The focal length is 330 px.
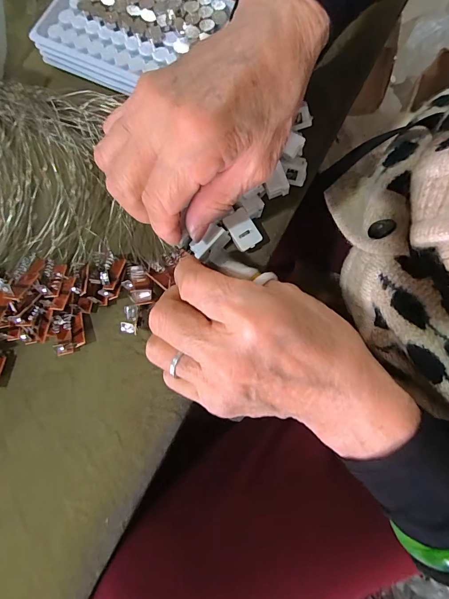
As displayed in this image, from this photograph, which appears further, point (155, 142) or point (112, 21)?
point (112, 21)

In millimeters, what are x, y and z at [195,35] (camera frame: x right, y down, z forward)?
(-21, -194, 246)

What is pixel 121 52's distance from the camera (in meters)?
0.248

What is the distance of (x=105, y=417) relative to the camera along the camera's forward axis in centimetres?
21.4

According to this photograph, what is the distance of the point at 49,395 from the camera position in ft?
0.713

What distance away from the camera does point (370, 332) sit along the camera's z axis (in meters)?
0.278

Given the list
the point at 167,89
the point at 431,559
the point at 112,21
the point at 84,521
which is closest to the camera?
the point at 167,89

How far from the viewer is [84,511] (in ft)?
0.665

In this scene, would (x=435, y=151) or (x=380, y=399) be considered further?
(x=435, y=151)

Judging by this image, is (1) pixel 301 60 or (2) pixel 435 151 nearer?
(1) pixel 301 60

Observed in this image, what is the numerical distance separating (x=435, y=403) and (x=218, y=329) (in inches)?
7.72

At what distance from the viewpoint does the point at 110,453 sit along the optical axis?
21.0cm

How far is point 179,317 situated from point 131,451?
103 mm

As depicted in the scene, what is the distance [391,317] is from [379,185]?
111mm

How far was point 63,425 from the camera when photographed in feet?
0.698

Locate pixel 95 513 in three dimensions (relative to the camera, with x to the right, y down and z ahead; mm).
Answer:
(-78, 129, 202)

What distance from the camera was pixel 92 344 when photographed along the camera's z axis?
0.738ft

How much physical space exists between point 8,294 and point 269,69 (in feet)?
0.594

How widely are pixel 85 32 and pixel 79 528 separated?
1.124 ft

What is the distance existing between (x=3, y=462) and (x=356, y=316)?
28.0 centimetres

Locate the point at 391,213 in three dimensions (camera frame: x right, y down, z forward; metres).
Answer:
(0.130, -0.067, 0.261)

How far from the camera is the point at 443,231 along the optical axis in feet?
0.563

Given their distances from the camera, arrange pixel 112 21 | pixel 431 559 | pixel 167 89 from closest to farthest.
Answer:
pixel 167 89 < pixel 431 559 < pixel 112 21
